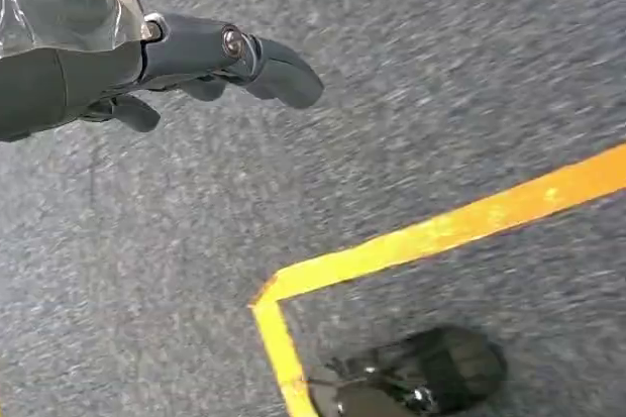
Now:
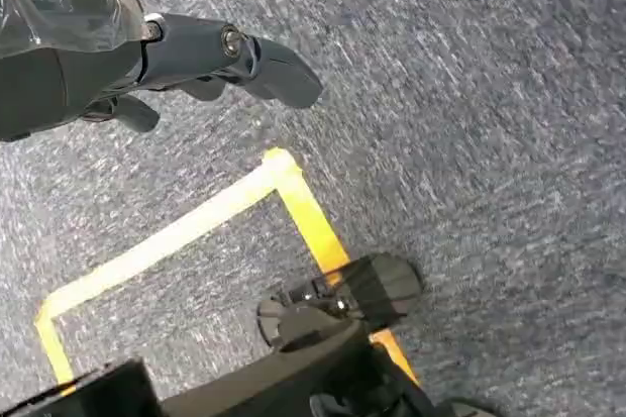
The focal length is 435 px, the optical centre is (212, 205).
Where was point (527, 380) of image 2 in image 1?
out of view
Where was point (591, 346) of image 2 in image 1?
out of view
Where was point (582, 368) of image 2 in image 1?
out of view
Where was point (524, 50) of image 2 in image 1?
out of view
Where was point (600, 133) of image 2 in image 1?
out of view
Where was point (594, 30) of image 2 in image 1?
out of view
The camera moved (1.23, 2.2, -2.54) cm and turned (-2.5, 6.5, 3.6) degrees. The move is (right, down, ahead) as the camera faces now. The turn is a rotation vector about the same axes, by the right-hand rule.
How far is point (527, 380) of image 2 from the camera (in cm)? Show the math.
In image 1: out of view, so can't triangulate
Estimated depth ~ 33.9 cm
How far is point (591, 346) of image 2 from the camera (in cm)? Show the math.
In image 1: out of view, so can't triangulate
Estimated depth ~ 32.0 cm
